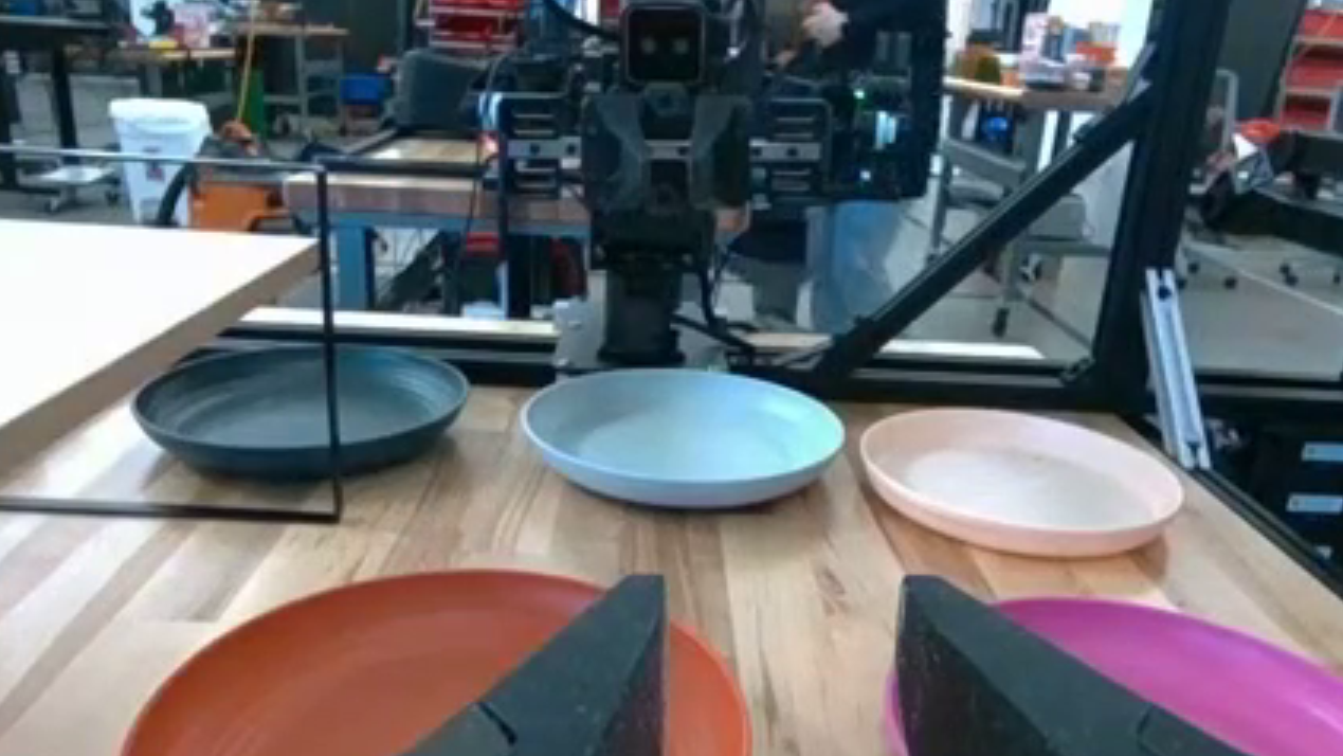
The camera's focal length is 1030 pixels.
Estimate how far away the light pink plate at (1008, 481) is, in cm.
59.1
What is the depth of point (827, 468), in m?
0.598
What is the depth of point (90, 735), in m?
0.368
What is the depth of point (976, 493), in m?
0.622
